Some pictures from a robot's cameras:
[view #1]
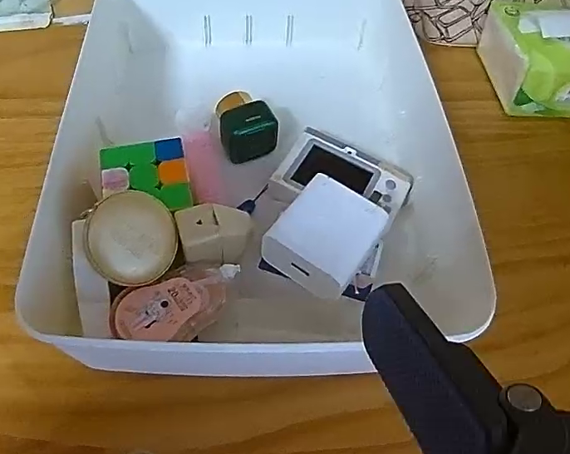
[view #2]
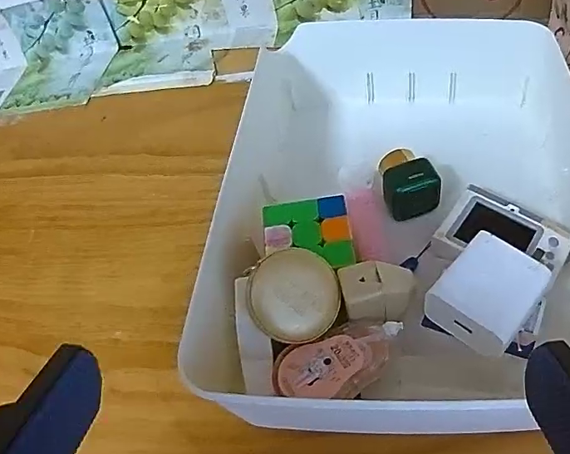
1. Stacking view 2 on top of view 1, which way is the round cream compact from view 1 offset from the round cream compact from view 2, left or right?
Left
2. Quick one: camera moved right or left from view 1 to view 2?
Left
